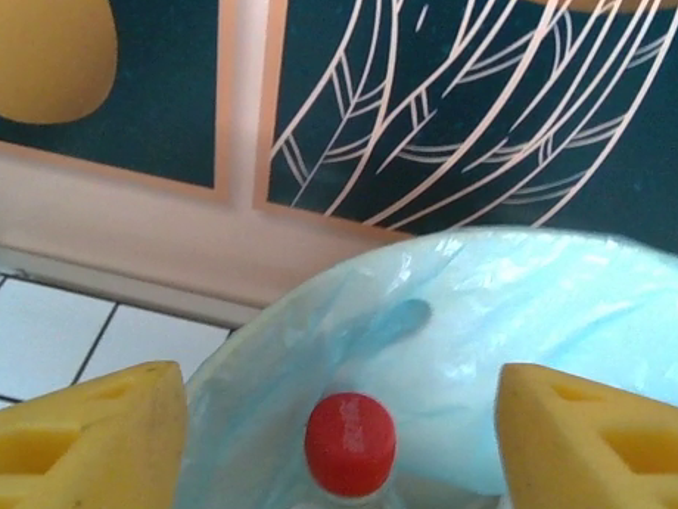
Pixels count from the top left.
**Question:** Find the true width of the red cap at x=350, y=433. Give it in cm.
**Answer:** 3.1cm

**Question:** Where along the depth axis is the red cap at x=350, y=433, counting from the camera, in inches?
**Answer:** 7.5in

